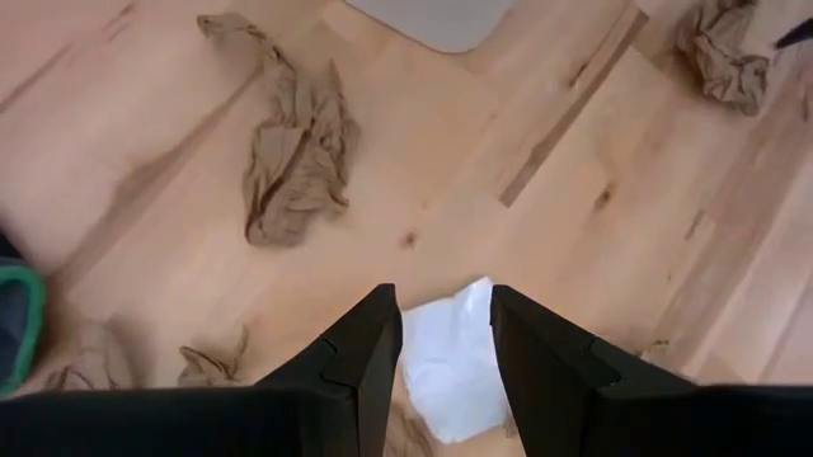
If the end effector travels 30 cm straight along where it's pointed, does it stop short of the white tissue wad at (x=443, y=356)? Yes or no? No
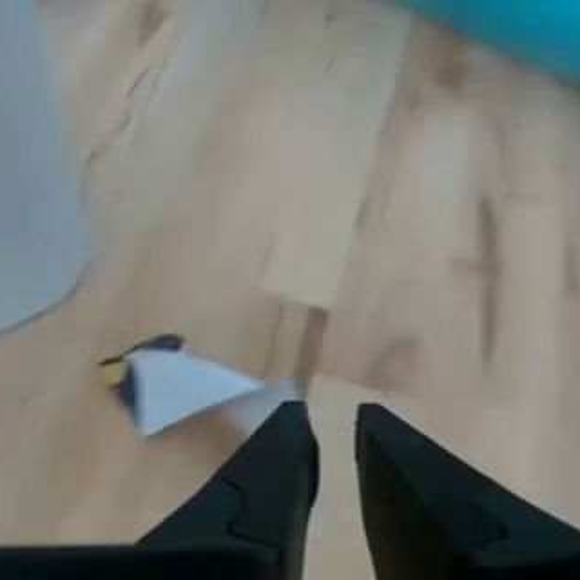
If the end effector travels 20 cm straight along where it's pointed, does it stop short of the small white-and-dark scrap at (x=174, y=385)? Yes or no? No
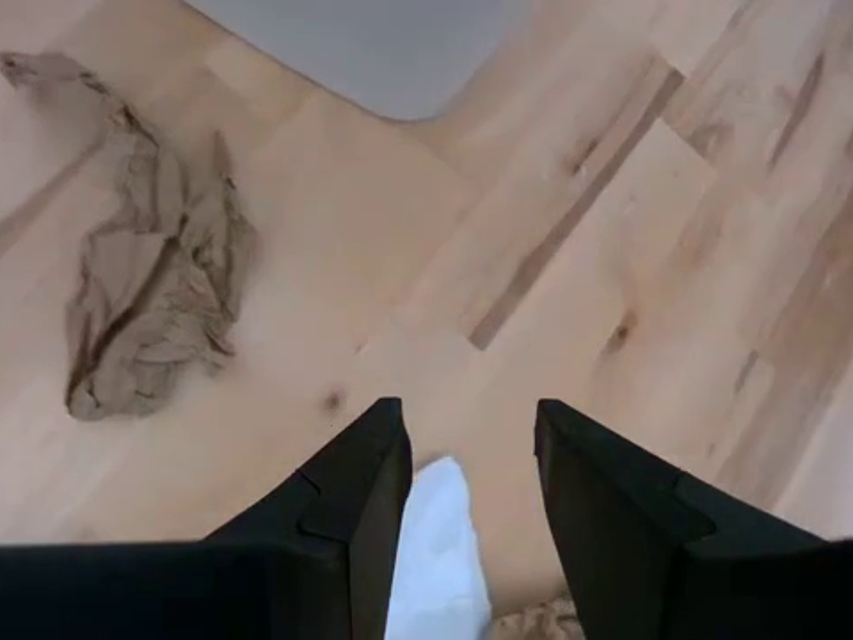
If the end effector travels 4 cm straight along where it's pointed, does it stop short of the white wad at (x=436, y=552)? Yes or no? Yes
